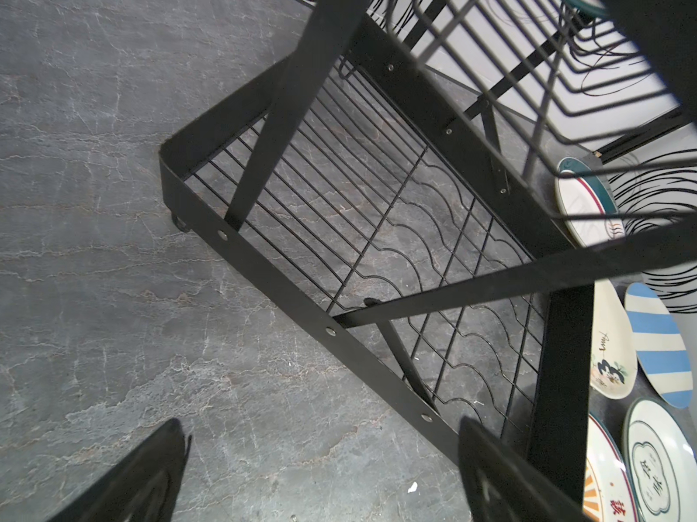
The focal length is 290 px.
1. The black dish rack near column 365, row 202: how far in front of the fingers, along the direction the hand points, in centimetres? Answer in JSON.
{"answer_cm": 25.6}
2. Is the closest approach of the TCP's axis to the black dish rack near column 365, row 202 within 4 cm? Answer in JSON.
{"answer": false}
